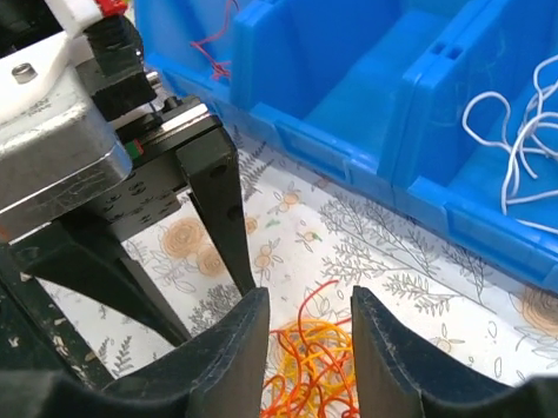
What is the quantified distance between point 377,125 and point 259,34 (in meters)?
0.126

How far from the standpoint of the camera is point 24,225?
0.132 metres

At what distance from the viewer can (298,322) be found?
0.328m

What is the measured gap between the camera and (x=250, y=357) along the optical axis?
10.2cm

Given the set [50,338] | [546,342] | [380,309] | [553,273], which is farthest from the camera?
[50,338]

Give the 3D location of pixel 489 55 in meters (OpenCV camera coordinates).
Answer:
(0.138, -0.100, 0.299)

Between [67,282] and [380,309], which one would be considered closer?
[380,309]

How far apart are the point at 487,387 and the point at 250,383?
5.3 cm

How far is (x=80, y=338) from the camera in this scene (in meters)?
0.386

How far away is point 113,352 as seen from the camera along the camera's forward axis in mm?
362

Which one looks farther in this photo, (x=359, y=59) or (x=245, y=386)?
(x=359, y=59)

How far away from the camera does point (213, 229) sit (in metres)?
0.212

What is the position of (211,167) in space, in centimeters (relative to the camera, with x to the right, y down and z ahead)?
(-2.6, -1.6, 18.2)

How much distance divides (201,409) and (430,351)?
0.160 ft

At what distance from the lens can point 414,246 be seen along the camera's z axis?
0.334 metres

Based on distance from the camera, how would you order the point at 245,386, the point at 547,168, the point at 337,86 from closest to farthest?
the point at 245,386 → the point at 547,168 → the point at 337,86

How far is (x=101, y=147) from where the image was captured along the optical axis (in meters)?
0.124

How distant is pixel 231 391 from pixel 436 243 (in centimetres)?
27.9

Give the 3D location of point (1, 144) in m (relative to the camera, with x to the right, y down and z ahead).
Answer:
(-0.063, -0.015, 0.111)

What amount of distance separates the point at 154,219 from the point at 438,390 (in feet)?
0.681

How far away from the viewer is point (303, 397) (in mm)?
296

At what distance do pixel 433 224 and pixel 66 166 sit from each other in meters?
0.242
